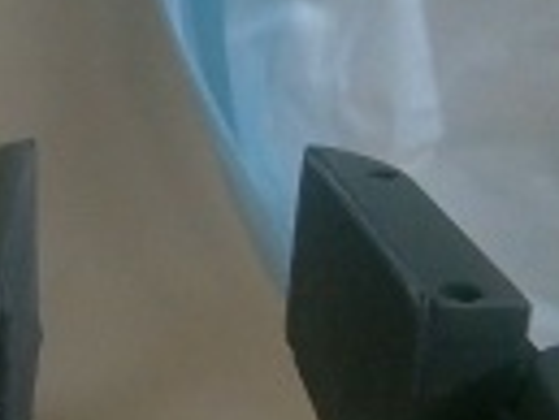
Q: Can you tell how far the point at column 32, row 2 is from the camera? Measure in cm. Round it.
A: 15 cm
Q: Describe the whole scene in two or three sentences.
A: Two dark gripper fingers reach into a blurry close-up view, with the right one much more visible than the left. Behind them is a plain tan or brownish area on the left, and a pale, whitish area on the right. A light blue, curved edge runs between the two areas.
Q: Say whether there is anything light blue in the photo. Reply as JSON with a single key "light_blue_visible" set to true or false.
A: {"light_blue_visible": true}
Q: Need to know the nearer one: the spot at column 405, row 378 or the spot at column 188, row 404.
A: the spot at column 405, row 378
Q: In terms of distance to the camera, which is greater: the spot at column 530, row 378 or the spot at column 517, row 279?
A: the spot at column 517, row 279
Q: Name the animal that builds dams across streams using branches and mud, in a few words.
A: the beaver
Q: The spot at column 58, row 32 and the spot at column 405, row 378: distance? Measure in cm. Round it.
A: 9 cm
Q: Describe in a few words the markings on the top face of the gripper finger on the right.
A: two dark round holes
